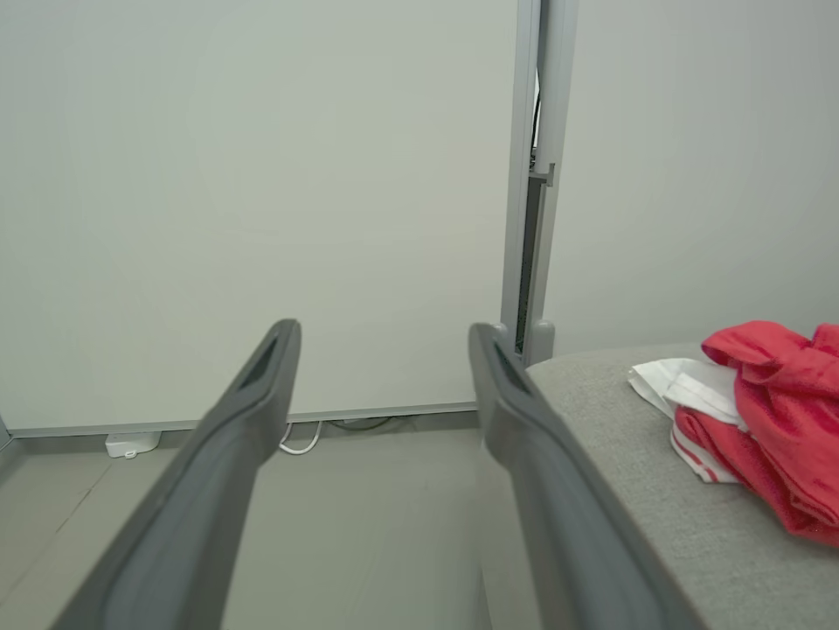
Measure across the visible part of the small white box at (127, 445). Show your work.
Real size ≈ 9.8 cm
Opposite edges: (106, 447), (158, 443)
Apparent size = sqrt((158 - 106)^2 + (447 - 443)^2) = 52 px
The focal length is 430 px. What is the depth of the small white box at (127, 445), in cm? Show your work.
Distance from the camera = focal length * real size / apparent size = 430 * 9.8 / 52 = 81.0 cm
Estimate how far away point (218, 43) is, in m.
0.55
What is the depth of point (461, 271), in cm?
69.1
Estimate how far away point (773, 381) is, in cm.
23.4
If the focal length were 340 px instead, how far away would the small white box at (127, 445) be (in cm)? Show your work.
Distance from the camera = focal length * real size / apparent size = 340 * 9.8 / 52 = 64.1 cm
